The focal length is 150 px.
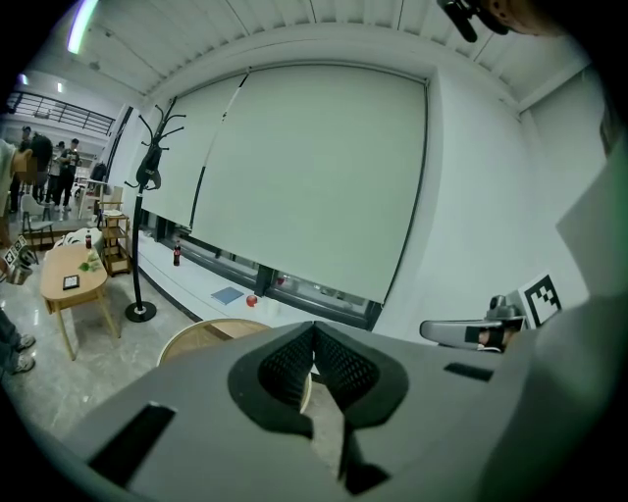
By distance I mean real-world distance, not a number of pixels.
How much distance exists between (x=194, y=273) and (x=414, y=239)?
68.04 inches

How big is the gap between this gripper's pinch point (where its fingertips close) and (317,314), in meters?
1.090

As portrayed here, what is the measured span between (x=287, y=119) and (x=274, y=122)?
0.113 meters

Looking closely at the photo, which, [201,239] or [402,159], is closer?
[402,159]

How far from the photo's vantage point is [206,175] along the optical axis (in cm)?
105.9

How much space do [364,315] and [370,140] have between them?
52.28 inches

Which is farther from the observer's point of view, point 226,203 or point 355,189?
point 226,203

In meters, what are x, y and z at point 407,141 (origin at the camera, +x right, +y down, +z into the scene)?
(0.646, -0.754, 0.778)

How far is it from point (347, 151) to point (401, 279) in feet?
2.941

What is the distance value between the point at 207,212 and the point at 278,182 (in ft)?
2.260

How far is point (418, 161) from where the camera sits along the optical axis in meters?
0.783

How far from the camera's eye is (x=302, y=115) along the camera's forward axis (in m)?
0.873

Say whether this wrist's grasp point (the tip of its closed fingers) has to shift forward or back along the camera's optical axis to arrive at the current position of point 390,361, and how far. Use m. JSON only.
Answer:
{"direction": "back", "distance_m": 0.056}

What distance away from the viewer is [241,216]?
3.367 ft

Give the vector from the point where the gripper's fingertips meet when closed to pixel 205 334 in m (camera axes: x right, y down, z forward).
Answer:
(-0.556, 0.373, 0.482)

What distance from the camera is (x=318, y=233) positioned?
0.942m

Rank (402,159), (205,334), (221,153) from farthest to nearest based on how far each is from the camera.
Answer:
1. (221,153)
2. (402,159)
3. (205,334)

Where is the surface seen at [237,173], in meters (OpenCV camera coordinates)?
(-0.590, -0.609, 1.002)

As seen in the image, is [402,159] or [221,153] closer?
[402,159]

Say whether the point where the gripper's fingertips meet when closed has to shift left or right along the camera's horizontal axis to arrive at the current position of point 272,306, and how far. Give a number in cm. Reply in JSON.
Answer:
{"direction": "left", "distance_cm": 28.2}

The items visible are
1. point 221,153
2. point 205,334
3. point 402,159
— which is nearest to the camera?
point 205,334

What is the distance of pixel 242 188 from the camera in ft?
3.298

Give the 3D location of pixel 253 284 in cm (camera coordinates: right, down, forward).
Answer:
(-50.9, 28.9, 118.7)

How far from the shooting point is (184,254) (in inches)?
52.06

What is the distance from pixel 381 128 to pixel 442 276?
3.328ft

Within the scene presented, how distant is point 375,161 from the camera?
83.4cm

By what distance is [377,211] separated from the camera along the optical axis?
868 millimetres
